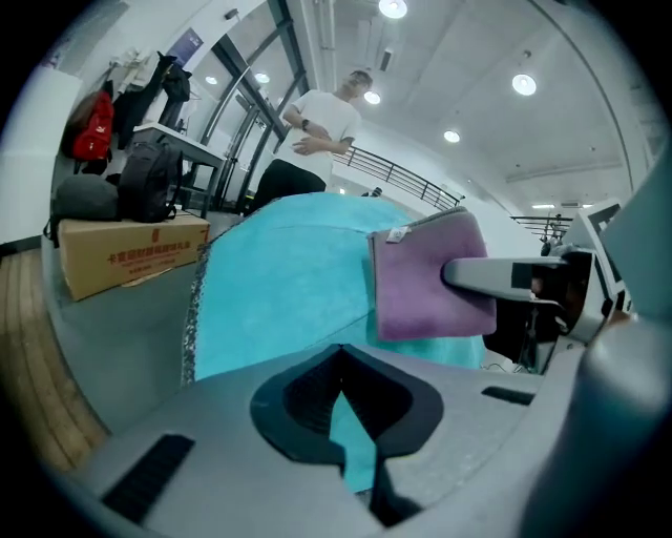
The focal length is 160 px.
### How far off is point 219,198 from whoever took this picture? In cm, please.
263.0 centimeters

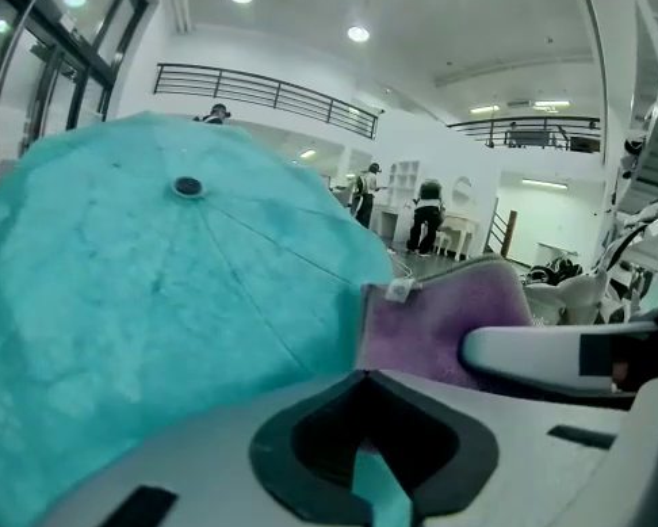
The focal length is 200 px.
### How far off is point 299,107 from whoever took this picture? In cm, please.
466.9 centimeters

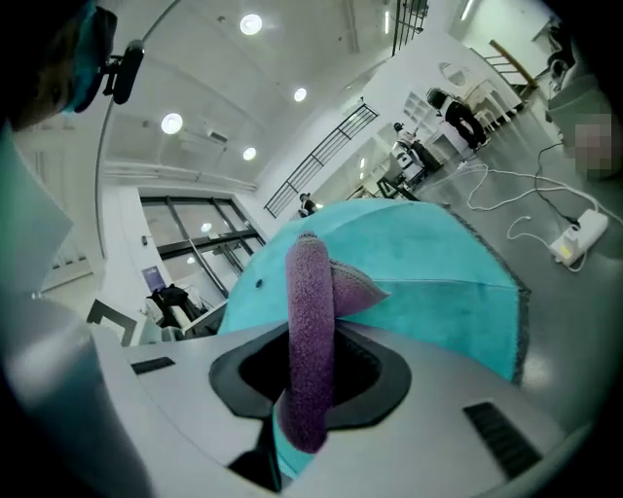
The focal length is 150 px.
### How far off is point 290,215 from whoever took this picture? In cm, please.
596.0 centimeters

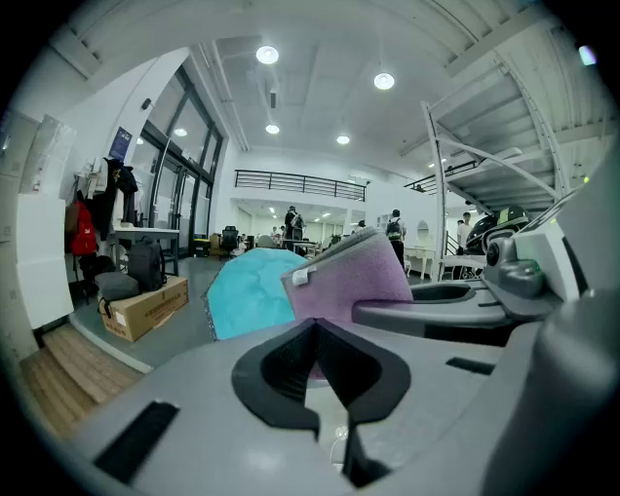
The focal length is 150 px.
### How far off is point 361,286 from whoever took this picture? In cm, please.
11.0 centimeters

